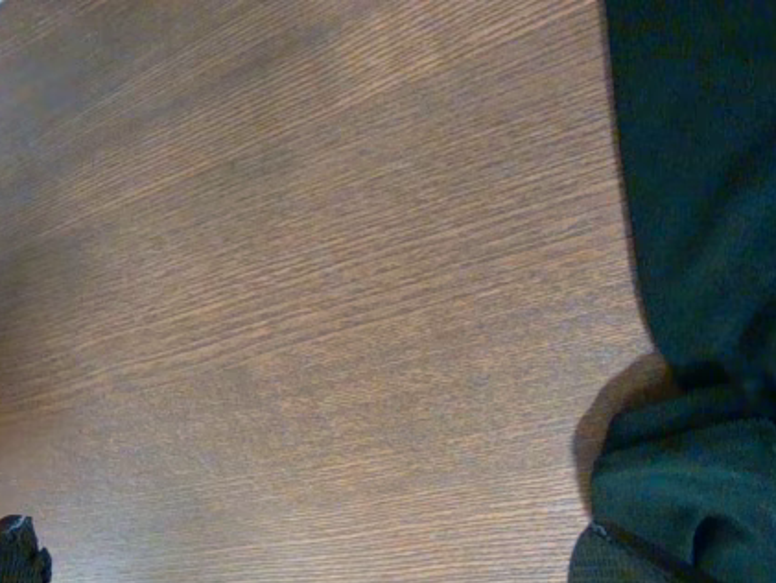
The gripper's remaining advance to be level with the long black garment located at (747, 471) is 110 mm.
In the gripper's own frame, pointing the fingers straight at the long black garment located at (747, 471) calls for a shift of 165 mm right and 69 mm down.
